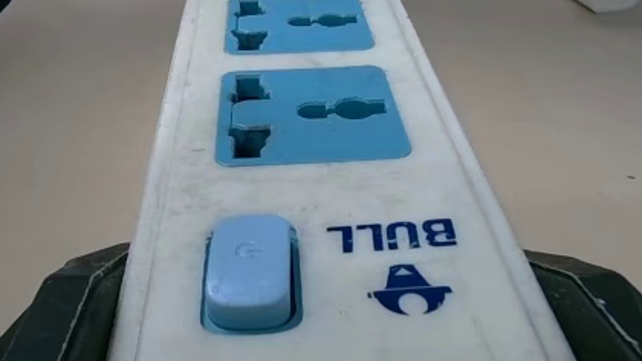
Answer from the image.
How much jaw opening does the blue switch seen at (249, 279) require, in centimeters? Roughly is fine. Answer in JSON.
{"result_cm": 1}

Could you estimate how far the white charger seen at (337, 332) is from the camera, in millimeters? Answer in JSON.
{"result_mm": 68}

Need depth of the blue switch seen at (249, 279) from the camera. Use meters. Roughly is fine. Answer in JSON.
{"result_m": 0.07}

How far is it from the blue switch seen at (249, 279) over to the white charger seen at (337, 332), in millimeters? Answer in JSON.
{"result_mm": 12}

